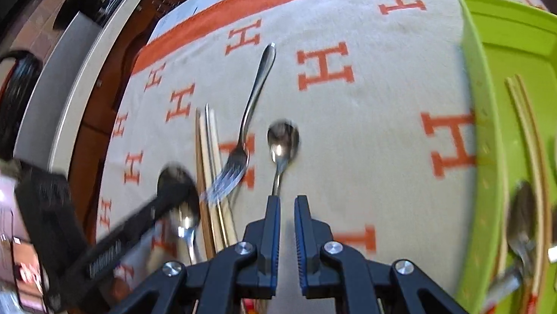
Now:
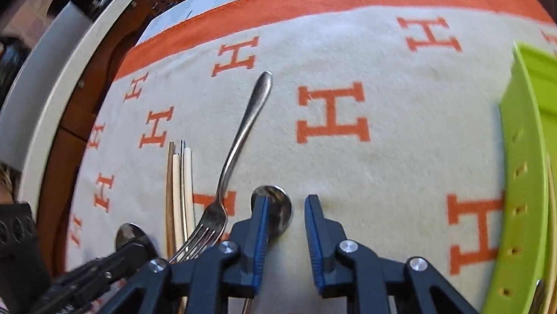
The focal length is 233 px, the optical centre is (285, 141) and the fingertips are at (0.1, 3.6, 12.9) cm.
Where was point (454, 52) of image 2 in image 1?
[419, 11]
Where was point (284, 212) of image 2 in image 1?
[293, 138]
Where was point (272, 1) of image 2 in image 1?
out of view
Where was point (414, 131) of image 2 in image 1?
[389, 70]
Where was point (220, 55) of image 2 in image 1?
[229, 38]
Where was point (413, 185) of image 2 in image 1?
[392, 108]
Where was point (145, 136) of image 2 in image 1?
[170, 111]
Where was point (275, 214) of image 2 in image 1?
[287, 139]
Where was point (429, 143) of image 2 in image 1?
[401, 78]
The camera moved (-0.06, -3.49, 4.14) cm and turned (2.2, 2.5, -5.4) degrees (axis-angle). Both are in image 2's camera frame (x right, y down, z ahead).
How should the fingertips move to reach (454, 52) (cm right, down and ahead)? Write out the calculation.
Match in image 1: (419, 11)
Lens distortion: large, but it mostly cancels out here
With the camera's turn undone = (419, 11) rotated by (-2.2, -2.5, 5.4) degrees = (414, 37)
Disparity in x = 414 - 454 = -40 px
Pixels from centre = 414 - 285 = 129 px
Depth = (focal length * move right - pixels from centre * move ahead) / disparity = (233 * (-0.06) - 129 * 4.14) / (-40) = (-13.98 - 534.06) / (-40) = -548.04 / (-40) = 13.7 cm
Right of the camera ≈ 13.2 cm
Down from the camera ≈ -6.9 cm
From the fingertips = (right, down, depth) - fingertips = (13.2, -6.9, 13.7) - (0.1, 3.6, 12.9) = (13.1, -10.5, 0.8) cm
Between the fingers? no
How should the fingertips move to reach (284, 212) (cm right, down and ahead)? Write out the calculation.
Match in image 1: (293, 138)
Lens distortion: small
With the camera's turn undone = (293, 138) rotated by (-2.2, -2.5, 5.4) degrees = (283, 147)
Disparity in y = 147 - 212 = -65 px
Pixels from centre = 147 - 141 = 6 px
Depth = (focal length * move down - pixels from centre * move ahead) / disparity = (233 * (-3.49) - 6 * 4.14) / (-65) = (-813.17 - 24.84) / (-65) = -838.01 / (-65) = 12.9 cm
Right of the camera = (x - centre x) * depth / focal length = (284 - 285) * 12.9 / 233 = -0.1 cm
Down from the camera = (y - centre y) * depth / focal length = (212 - 141) * 12.9 / 233 = 3.9 cm
From the fingertips = (right, down, depth) - fingertips = (-0.1, 3.9, 12.9) - (0.1, 3.6, 12.9) = (-0.2, 0.3, 0.0) cm
Between the fingers? yes
